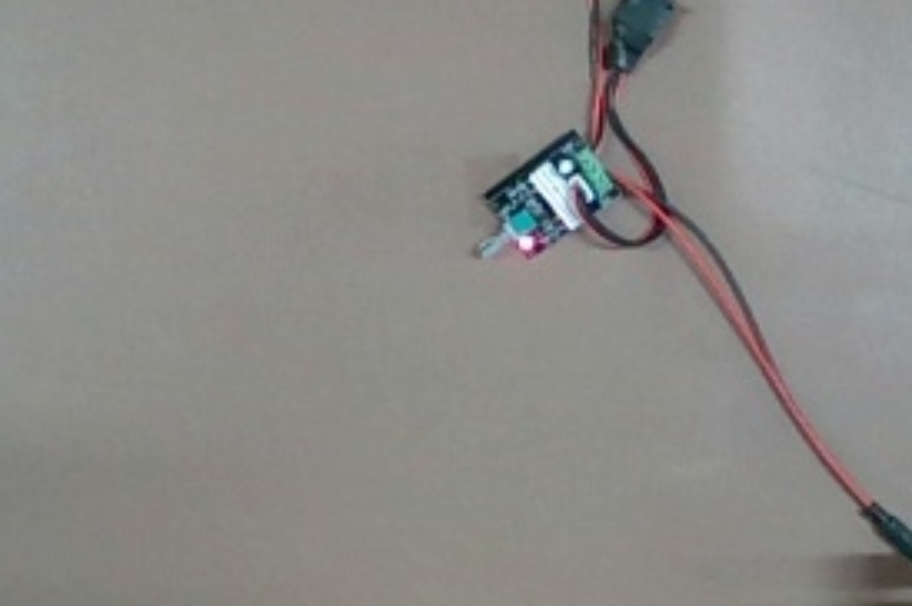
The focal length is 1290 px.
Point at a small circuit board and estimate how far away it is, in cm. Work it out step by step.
Position in the image: (544, 204)
Endpoints: (480, 248), (598, 161)
Span in the image = √((598 - 480)² + (248 - 161)²) = 147 px
Actual span ≈ 6.4 cm
Depth = focal length × actual span / span in the image = 1290 × 6.4 / 147 = 56.2 cm
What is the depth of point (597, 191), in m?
0.56
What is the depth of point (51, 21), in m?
0.56
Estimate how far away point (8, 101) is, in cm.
56.3
